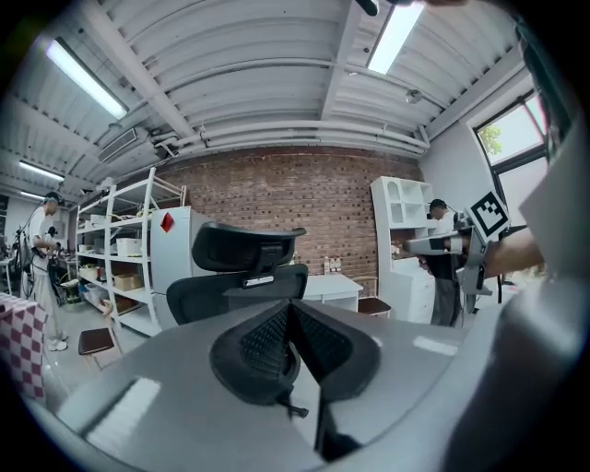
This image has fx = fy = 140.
I want to know how far point <177, 169> is from point <184, 124>.
[a] 1.2 metres [b] 2.1 metres [c] 0.7 metres [d] 0.4 metres
=> [c]
I'm wondering how far point <379, 213> is from point <331, 278>.
[a] 0.6 metres [b] 1.1 metres [c] 0.2 metres [d] 0.3 metres
=> [b]
Distance of point <345, 139> from the lens?
[a] 1.7 metres [b] 1.0 metres
=> [a]
